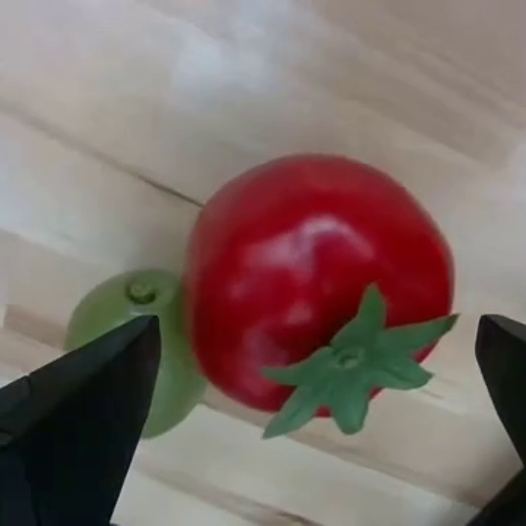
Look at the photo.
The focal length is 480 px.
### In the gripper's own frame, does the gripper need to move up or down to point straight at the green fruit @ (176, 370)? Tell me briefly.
Move the gripper down.

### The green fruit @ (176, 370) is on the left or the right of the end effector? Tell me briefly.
Looks like left.

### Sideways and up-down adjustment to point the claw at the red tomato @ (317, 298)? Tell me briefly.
Shift it 0.2 inches left and 0.5 inches up.

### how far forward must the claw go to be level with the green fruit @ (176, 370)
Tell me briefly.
1.0 inches from the fingertips.

